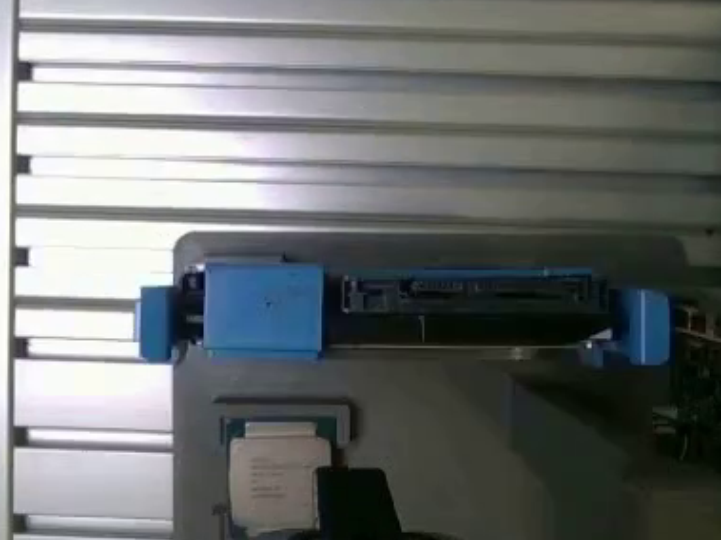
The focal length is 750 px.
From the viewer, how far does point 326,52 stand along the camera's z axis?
31.9 centimetres

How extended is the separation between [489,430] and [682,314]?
0.296 ft

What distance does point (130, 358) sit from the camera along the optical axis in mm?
319

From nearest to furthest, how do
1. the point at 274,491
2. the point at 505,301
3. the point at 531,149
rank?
the point at 505,301
the point at 274,491
the point at 531,149

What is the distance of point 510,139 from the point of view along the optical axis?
32.7 centimetres

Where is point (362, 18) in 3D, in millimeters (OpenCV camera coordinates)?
(0, -107, 320)

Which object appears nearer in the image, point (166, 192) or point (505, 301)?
point (505, 301)

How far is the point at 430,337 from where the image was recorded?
170 mm

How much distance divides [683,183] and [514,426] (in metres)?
0.127

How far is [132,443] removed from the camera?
31.9cm

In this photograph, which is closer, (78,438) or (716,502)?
(716,502)

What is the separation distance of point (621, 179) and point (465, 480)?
14.4cm

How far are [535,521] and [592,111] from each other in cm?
17.6

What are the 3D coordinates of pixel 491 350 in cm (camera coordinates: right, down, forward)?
(2.9, 1.8, 17.3)

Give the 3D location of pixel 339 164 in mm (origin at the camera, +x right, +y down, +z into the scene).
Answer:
(-9, -45, 322)

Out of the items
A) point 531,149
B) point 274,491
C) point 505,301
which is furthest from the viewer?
point 531,149

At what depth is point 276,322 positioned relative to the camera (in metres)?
0.162

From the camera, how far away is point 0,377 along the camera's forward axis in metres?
0.313

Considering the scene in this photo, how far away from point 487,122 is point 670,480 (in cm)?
17.8

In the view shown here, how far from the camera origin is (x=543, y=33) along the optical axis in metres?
0.327

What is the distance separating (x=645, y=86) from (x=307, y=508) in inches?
8.94

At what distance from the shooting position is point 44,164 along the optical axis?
31.3 centimetres

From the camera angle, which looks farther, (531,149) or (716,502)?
(531,149)
